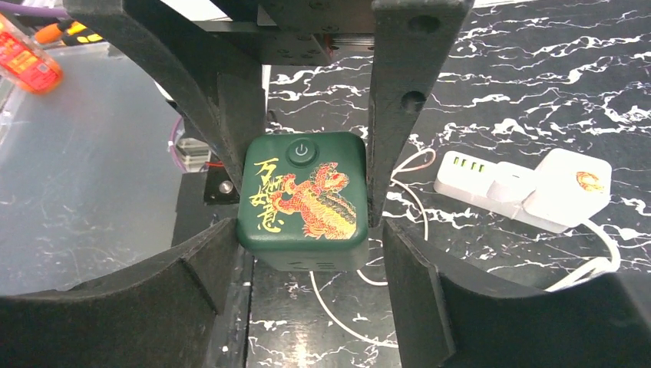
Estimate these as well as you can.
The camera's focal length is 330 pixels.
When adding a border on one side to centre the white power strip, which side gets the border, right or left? right
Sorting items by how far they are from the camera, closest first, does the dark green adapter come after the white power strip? no
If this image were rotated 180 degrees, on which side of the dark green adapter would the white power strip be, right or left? left
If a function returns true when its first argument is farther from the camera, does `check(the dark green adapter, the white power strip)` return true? no
